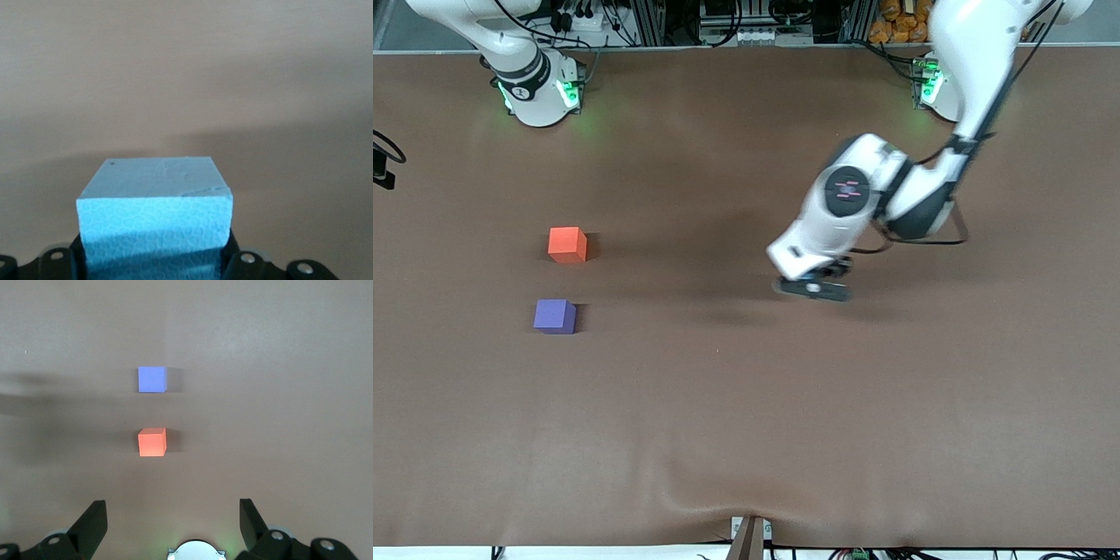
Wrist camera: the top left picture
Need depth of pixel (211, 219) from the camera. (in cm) 12.0
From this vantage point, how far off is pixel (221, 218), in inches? 4.7
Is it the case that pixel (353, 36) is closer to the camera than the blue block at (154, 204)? no
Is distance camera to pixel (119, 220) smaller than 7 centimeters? no
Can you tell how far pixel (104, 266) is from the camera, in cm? 12.1
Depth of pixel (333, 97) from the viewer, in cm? 26.3
